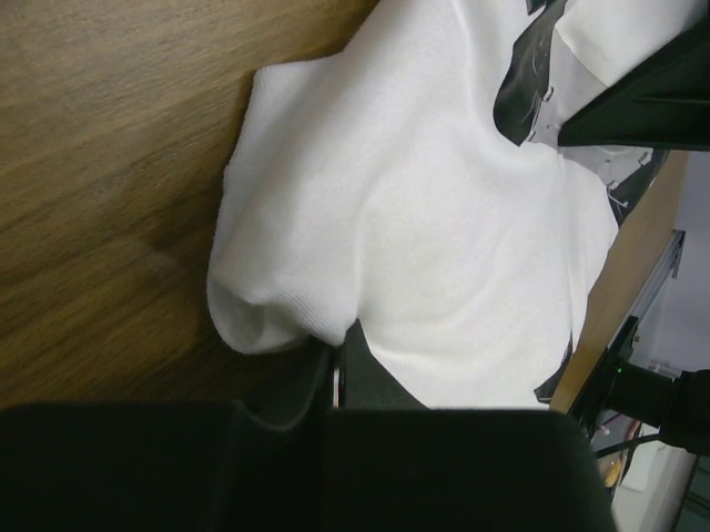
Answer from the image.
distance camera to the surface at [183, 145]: 10.1 centimeters
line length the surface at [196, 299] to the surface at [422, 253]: 7.8 centimeters
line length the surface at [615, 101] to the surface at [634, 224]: 29.9 centimeters
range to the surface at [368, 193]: 12.7 centimeters
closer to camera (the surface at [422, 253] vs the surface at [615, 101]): the surface at [422, 253]
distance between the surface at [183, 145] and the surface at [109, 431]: 8.3 centimeters
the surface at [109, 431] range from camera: 3.2 centimeters
